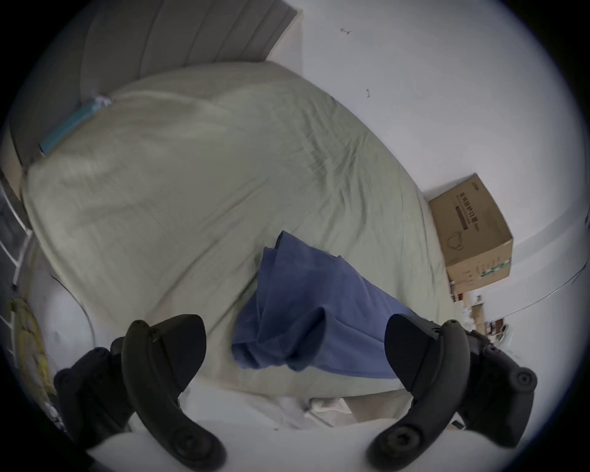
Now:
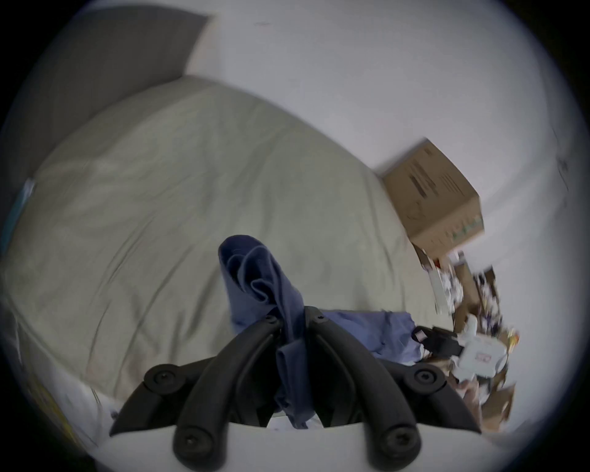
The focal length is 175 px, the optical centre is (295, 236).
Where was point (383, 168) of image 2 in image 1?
[432, 193]
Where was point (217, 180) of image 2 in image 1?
[324, 161]
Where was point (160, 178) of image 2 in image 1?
[276, 139]
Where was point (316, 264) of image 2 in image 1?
[392, 260]
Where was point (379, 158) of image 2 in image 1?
[430, 183]
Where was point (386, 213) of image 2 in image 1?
[432, 236]
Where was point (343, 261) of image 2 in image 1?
[407, 264]
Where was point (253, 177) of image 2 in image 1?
[349, 169]
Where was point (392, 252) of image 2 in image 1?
[435, 271]
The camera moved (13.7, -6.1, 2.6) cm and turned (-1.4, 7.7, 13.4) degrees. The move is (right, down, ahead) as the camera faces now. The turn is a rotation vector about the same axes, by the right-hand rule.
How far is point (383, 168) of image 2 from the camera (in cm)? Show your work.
In image 1: (432, 193)
Lens distortion: too large to triangulate
Depth: about 114.7 cm
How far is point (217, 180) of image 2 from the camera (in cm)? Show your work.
In image 1: (324, 161)
Lens distortion: too large to triangulate
Depth: about 32.7 cm
